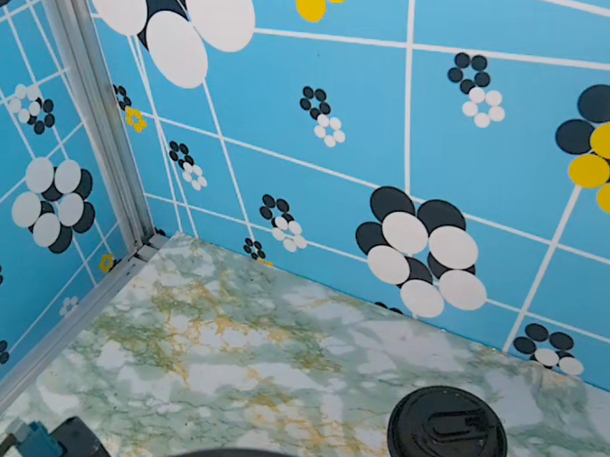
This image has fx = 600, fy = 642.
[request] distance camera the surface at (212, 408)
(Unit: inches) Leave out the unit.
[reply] 27.4
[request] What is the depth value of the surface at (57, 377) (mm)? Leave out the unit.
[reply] 735
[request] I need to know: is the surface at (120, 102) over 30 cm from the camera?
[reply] yep
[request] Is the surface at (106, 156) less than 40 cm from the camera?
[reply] nope
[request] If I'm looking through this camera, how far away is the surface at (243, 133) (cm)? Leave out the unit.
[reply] 73.0
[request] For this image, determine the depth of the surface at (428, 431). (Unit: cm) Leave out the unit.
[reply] 47.2
